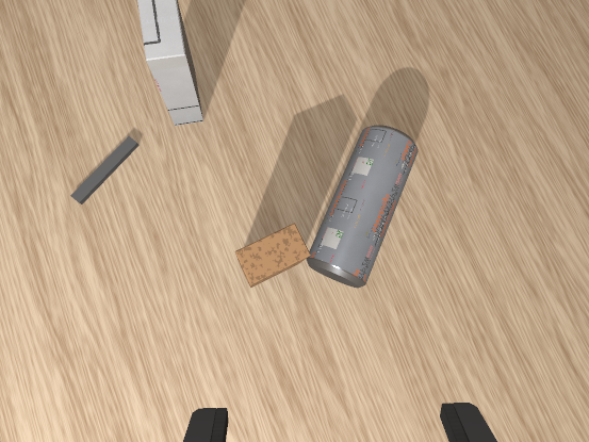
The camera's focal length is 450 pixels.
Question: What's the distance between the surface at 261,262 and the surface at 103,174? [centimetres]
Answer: 17.8 cm

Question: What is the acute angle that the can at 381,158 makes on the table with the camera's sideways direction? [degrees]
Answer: 66°

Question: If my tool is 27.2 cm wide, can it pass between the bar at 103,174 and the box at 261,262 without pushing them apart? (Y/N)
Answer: N

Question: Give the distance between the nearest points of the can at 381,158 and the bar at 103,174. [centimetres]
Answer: 17.9 cm

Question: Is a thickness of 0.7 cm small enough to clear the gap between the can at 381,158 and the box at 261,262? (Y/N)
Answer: N

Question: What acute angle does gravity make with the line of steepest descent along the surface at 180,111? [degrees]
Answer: 0°

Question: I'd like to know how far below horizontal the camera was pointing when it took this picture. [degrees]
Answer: 79°

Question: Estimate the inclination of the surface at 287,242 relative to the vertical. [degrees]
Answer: 90°

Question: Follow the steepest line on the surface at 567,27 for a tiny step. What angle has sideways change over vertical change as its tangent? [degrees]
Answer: 90°

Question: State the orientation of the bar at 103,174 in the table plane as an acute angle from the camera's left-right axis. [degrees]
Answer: 52°

